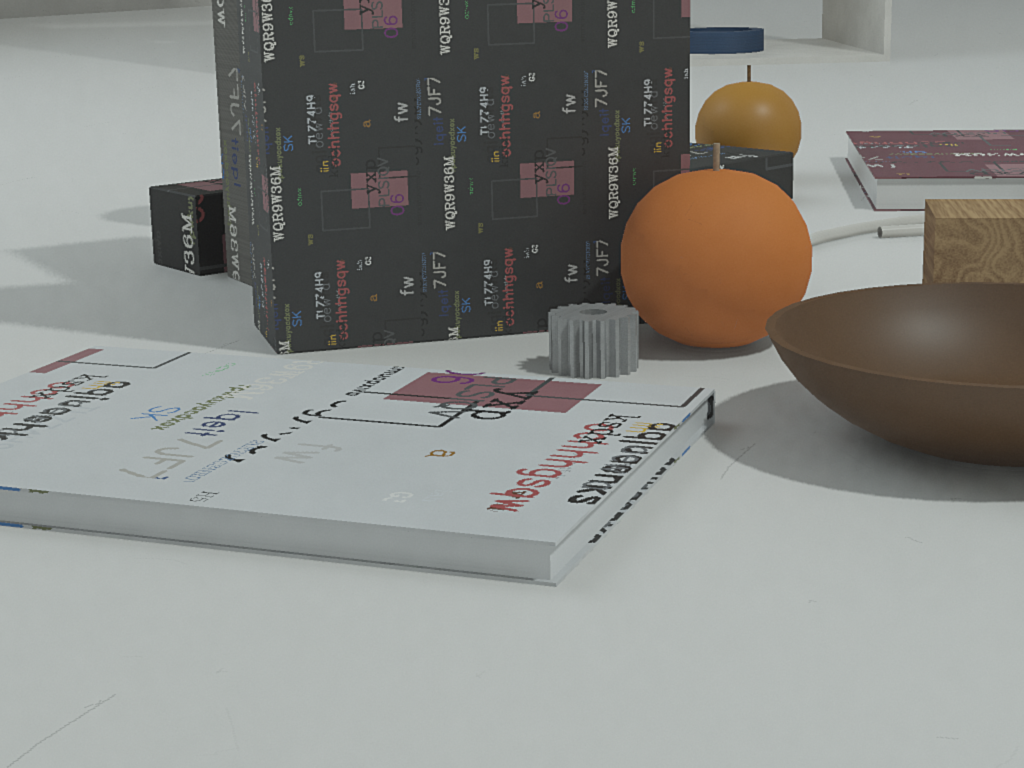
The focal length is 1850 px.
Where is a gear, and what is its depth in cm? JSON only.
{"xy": [593, 340], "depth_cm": 65.6}
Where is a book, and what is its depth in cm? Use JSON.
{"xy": [338, 458], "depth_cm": 52.6}
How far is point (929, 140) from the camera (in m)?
1.161
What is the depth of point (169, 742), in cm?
37.3
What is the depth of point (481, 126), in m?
0.706
